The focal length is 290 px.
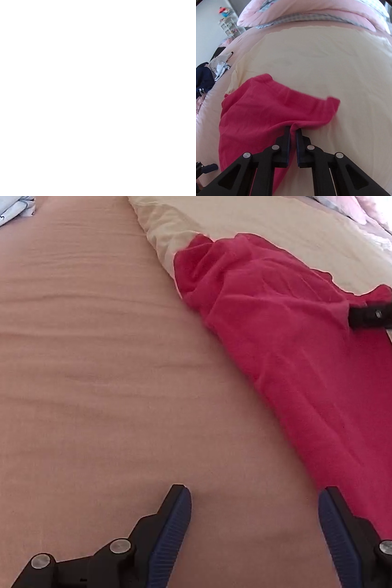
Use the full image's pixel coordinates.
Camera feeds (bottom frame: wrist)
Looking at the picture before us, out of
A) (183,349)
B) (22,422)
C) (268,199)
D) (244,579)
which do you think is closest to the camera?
(244,579)

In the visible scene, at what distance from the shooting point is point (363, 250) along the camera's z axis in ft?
1.20

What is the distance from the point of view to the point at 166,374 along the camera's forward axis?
0.476 feet

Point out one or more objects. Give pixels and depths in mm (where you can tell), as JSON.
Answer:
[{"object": "cream panel", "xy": [229, 210], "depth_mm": 307}, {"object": "white printed garment", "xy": [3, 206]}, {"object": "bare pink sheet", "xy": [49, 401], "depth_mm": 125}]

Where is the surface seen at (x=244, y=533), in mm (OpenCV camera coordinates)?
(18, 57, 105)

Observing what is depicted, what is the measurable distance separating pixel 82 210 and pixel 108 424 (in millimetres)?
266

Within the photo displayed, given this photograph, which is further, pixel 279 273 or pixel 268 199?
pixel 268 199

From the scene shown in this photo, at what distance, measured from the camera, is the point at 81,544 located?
0.305ft

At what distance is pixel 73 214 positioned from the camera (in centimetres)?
24.5

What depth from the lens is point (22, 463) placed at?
0.11 m

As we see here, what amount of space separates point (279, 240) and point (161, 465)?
276mm

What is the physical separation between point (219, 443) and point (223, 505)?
28mm

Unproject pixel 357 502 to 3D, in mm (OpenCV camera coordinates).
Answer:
(67, 47, 101)

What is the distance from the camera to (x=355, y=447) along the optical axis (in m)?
0.12

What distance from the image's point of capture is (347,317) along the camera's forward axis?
0.534 feet

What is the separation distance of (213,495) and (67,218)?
0.973 feet

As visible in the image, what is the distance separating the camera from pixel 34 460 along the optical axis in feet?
0.35
